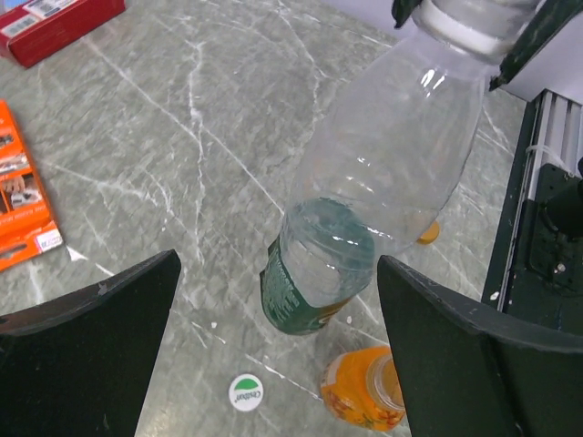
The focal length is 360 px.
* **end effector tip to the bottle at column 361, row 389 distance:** 174 millimetres
